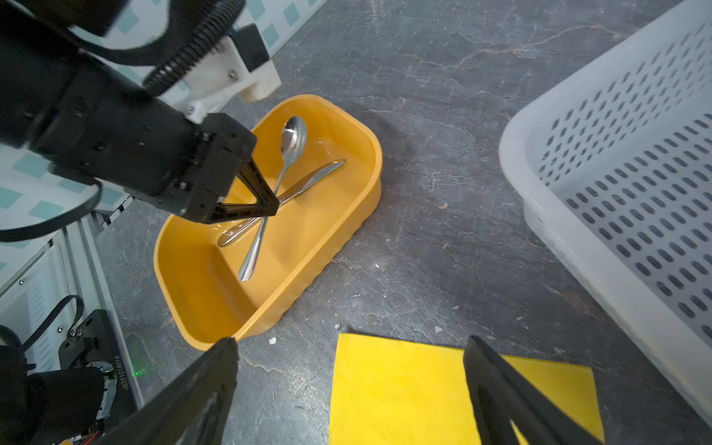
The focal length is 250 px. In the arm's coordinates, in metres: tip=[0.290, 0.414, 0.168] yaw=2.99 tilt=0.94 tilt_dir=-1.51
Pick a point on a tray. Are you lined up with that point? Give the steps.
Tray: at (370, 135)
Spot straight below the gripper: (394, 346)
Offset right in the picture ≈ 0.000 m
Offset up in the picture ≈ 0.172 m
Picture right, in the arm's axes = (cos(yaw), sin(yaw)) = (cos(2.99), sin(2.99)) = (-0.989, 0.151)
Picture up, in the arm's axes = (-sin(yaw), cos(yaw)) = (-0.151, -0.989)
Move = offset right · picture right + offset up · picture up = 0.000 · (-0.989, 0.151) + 0.172 · (-0.151, -0.989) = (-0.026, -0.170) m
Target = tip + move = (0.290, 0.414) + (-0.026, -0.170) = (0.264, 0.244) m
Distance to move = √((-0.026)² + (-0.170)²) = 0.172 m
Lined up (within 0.02 m)? 0.172 ≥ 0.02, so no
